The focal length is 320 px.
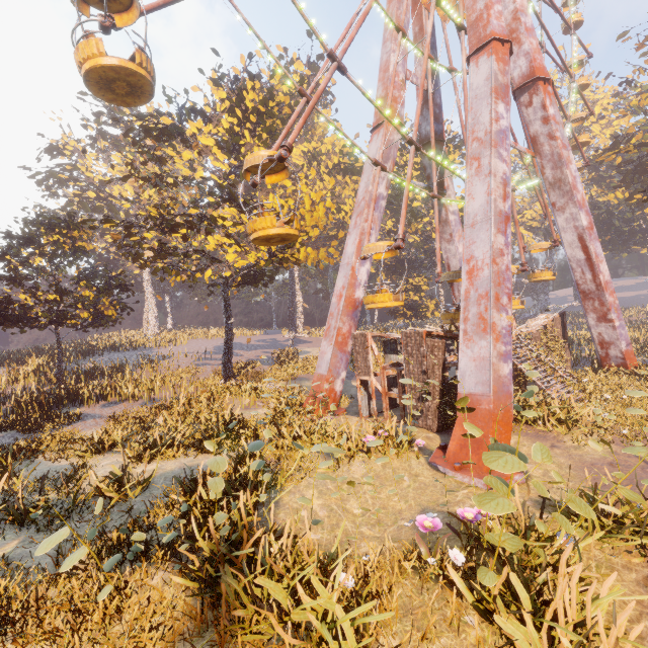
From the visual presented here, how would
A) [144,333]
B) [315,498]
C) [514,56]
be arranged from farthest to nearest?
[144,333] > [514,56] > [315,498]

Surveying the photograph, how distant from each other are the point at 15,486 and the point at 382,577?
38.9 ft

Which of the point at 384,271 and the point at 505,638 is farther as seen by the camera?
the point at 384,271

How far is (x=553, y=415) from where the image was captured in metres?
11.5

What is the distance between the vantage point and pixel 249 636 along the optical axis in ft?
13.7

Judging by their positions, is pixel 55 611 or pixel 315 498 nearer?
pixel 55 611

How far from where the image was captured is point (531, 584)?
4574 mm

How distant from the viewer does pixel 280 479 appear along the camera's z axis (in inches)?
354

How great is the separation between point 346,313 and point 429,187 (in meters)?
10.2

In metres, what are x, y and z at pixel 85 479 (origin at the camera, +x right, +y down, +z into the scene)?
(-7.39, 4.82, 10.05)

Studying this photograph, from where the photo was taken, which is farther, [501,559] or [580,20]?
[580,20]

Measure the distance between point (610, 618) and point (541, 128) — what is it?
63.4ft

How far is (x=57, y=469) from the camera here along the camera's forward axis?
11.1 meters

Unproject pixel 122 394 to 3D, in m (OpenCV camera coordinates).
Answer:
(-12.37, 4.31, 19.84)

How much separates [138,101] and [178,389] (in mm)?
16901

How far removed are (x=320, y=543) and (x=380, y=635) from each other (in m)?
3.24

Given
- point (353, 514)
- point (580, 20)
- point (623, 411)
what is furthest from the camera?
point (580, 20)

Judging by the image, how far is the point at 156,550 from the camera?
6.62 m

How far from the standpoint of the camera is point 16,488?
32.6ft

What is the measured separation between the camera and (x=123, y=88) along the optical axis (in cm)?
840

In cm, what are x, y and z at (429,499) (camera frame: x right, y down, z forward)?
(270, 449, 828)

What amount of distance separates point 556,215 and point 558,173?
2.05m

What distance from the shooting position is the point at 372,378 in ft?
46.9
